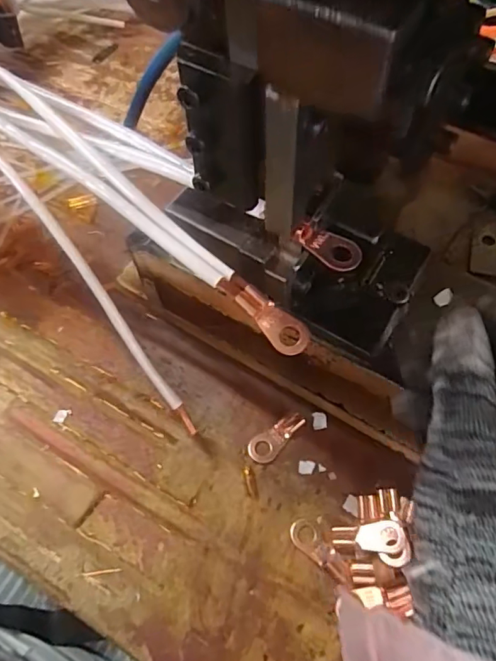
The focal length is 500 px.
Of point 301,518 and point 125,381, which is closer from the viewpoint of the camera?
point 301,518

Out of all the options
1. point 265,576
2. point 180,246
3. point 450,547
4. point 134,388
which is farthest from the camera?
point 134,388

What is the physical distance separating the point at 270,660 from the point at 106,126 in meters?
0.29

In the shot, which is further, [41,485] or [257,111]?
[41,485]

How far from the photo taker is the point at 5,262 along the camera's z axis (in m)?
0.40

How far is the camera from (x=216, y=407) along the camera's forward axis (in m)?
0.34

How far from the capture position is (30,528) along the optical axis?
0.994 ft

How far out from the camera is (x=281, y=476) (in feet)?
1.03

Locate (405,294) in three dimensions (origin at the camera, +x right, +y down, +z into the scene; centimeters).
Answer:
(8.3, -1.9, 26.4)

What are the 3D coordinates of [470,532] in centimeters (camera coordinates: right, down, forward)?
(6.8, 6.2, 15.4)

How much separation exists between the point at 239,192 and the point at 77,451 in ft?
0.69

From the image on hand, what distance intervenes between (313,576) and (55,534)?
155 mm

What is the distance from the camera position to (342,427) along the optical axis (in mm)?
327

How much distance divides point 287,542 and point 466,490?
16.2cm

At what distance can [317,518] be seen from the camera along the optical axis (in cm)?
30.0

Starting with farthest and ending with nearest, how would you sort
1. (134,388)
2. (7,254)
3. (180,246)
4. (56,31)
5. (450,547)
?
1. (56,31)
2. (7,254)
3. (134,388)
4. (180,246)
5. (450,547)

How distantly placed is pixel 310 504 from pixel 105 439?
0.14 meters

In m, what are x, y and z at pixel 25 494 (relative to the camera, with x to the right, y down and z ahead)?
(-0.139, 0.102, 0.312)

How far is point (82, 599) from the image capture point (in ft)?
0.93

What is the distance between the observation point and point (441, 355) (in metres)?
0.19

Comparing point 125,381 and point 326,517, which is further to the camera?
point 125,381

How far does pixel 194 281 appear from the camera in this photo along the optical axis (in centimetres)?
29.8

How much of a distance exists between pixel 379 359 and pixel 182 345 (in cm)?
15.2
